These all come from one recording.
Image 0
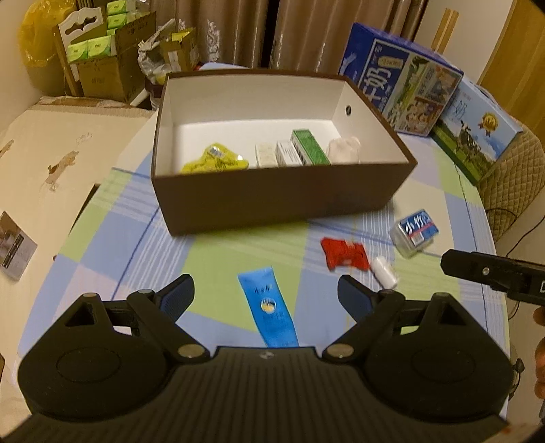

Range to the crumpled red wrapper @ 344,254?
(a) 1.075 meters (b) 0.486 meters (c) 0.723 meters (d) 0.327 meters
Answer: (d) 0.327 meters
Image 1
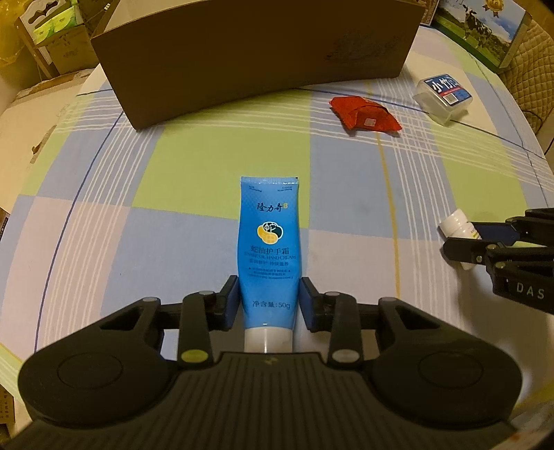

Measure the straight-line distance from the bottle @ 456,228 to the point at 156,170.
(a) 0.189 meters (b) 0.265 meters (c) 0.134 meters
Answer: (b) 0.265 meters
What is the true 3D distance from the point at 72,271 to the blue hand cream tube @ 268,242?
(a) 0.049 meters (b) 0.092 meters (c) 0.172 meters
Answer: (c) 0.172 meters
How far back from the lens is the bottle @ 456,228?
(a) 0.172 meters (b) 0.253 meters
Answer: (a) 0.172 meters
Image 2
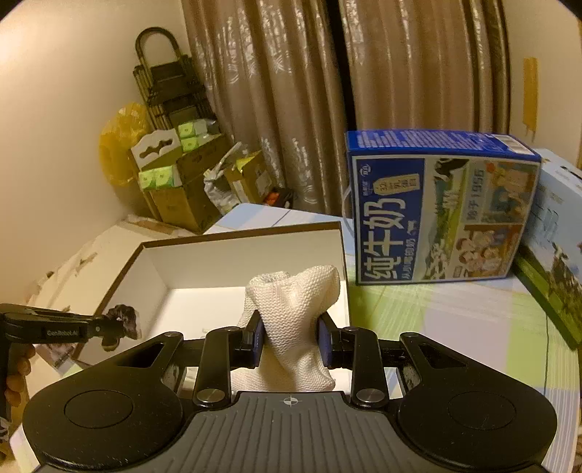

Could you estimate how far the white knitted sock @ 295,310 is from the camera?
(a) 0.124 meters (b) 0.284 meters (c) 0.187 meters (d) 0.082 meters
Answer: (a) 0.124 meters
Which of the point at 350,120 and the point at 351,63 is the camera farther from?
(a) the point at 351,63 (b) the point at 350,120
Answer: (b) the point at 350,120
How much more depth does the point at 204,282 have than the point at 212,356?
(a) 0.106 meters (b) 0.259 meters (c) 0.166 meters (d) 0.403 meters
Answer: (d) 0.403 meters
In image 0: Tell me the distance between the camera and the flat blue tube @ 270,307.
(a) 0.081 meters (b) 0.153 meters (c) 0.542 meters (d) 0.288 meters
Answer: (d) 0.288 meters
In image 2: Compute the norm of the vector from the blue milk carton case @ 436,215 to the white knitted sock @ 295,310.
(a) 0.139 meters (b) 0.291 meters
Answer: (b) 0.291 meters
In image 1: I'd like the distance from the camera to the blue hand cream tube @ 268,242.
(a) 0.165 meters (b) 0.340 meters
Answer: (a) 0.165 meters
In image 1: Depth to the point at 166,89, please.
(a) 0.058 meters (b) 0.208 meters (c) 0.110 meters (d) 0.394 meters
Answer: (b) 0.208 meters
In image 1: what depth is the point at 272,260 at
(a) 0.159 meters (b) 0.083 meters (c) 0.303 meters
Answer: (a) 0.159 meters
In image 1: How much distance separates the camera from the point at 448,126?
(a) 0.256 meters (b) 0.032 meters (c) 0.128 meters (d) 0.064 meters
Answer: (a) 0.256 meters
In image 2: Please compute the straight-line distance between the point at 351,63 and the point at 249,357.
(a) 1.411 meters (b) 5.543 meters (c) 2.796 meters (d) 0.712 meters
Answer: (a) 1.411 meters
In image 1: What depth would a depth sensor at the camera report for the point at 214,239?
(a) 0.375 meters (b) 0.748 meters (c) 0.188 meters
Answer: (c) 0.188 meters
